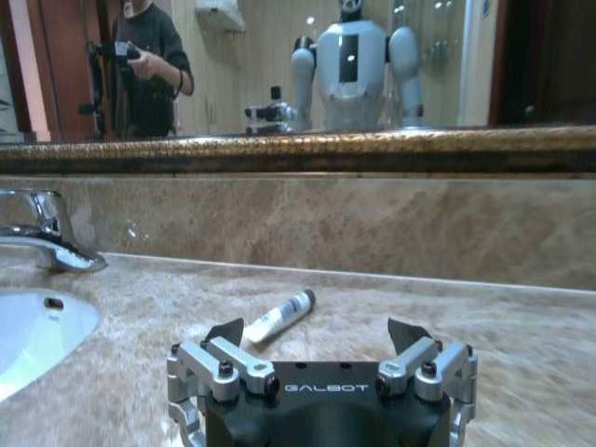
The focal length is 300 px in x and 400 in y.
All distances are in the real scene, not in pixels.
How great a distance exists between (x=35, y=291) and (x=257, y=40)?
9.572 ft

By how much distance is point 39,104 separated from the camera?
2085 millimetres

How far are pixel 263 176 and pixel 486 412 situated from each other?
15.82 inches

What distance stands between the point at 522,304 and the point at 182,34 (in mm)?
2273

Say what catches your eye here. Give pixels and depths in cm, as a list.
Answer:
- tube (277, 317): 36.7 cm

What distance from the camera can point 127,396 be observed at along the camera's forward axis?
0.938 ft

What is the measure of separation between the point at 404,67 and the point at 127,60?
1.198 m

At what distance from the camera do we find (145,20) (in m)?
1.527

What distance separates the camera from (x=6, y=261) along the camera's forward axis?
599mm

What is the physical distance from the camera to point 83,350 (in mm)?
351

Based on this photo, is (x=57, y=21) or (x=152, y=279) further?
(x=57, y=21)

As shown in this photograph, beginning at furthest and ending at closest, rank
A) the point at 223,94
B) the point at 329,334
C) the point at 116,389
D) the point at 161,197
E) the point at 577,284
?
1. the point at 223,94
2. the point at 161,197
3. the point at 577,284
4. the point at 329,334
5. the point at 116,389

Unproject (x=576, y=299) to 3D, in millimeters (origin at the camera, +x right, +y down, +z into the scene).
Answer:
(387, 72, 424)

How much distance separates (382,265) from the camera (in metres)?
0.507

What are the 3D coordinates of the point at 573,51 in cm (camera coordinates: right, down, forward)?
(96.2, -47.6, 107.0)

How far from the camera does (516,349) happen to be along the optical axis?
13.29 inches

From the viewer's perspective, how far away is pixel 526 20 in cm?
130.9

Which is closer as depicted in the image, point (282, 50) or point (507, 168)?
point (507, 168)
